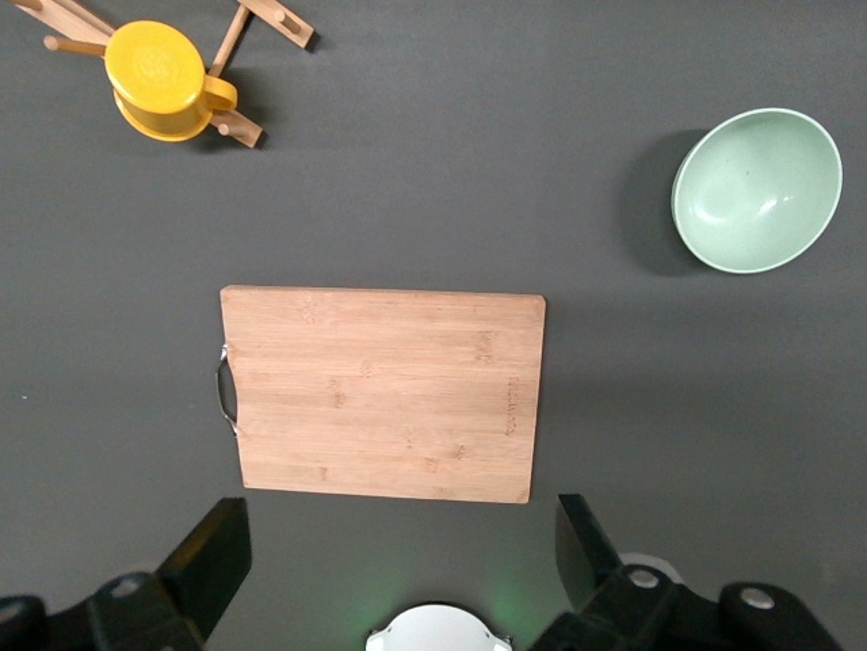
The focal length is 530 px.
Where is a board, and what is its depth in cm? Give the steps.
Pixel: (374, 392)
Edge pixels: (235, 389), (537, 399)
Size in pixels = sqrt((537 - 235)^2 + (399 - 389)^2) = 302 px
Physical size: about 32.4 cm
Distance from the camera = focal length * physical size / size in pixels = 530 * 32.4 / 302 = 56.9 cm
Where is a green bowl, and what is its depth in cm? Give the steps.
Pixel: (760, 182)
Edge pixels: (704, 136), (810, 243)
Size in pixels = sqrt((810 - 704)^2 + (243 - 136)^2) = 151 px
Physical size: about 12.9 cm
Distance from the camera = focal length * physical size / size in pixels = 530 * 12.9 / 151 = 45.3 cm
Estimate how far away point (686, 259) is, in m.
0.507
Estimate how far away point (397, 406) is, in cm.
56.1
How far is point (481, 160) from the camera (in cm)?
49.1
